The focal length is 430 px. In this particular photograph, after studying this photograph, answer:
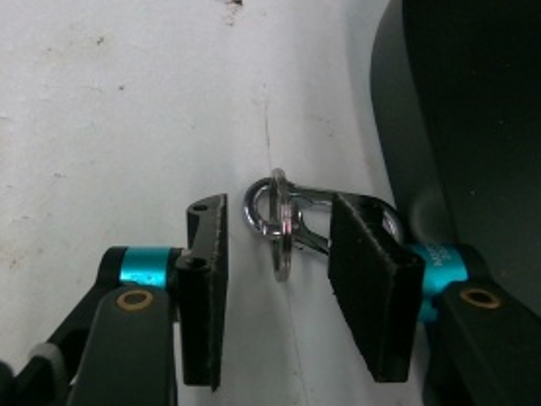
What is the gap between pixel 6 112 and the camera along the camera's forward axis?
13.3 centimetres

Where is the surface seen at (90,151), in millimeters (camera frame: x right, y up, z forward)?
(-57, 17, 131)

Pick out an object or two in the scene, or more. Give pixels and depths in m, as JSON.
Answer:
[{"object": "metal clasp", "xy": [282, 219], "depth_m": 0.124}]

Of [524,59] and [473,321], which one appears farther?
[524,59]

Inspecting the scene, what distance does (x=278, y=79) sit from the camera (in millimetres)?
145

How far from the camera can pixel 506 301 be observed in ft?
0.234

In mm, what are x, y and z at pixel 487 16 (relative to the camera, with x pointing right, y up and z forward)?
(76, 66, 158)

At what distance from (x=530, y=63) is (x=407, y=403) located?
120 millimetres

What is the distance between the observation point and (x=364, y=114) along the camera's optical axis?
0.143 metres

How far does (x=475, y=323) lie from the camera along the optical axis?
0.066 meters

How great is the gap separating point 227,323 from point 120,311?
0.057 m

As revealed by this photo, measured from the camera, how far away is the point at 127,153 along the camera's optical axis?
0.132 metres

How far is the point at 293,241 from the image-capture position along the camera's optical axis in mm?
124

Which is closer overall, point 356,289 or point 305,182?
point 356,289

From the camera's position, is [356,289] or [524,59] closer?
[356,289]

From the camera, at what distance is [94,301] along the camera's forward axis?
0.247 ft

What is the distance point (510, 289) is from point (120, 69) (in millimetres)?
140

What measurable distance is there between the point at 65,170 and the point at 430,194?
0.106m
